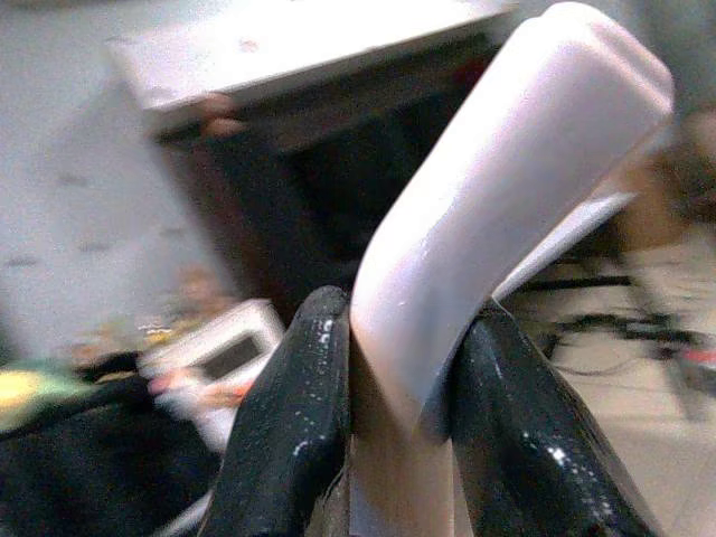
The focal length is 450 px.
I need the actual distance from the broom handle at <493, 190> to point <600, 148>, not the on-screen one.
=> The 3D distance between the broom handle at <493, 190> and point <600, 148> comes to 1.7 centimeters.
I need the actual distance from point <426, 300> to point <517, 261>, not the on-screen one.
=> The 3D distance between point <426, 300> and point <517, 261> comes to 1.6 centimeters.
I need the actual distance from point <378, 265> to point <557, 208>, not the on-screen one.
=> The 3D distance between point <378, 265> and point <557, 208> comes to 3.0 centimeters.
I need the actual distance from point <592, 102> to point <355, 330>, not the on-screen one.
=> The 3D distance between point <592, 102> and point <355, 330> comes to 5.0 centimeters.
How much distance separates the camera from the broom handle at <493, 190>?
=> From the viewpoint of this photo, the broom handle at <493, 190> is 6.9 centimeters away.
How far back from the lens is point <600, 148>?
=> Looking through the camera, point <600, 148> is about 6.7 centimeters away.
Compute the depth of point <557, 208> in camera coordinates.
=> The distance between the lens and point <557, 208> is 7.1 centimeters.
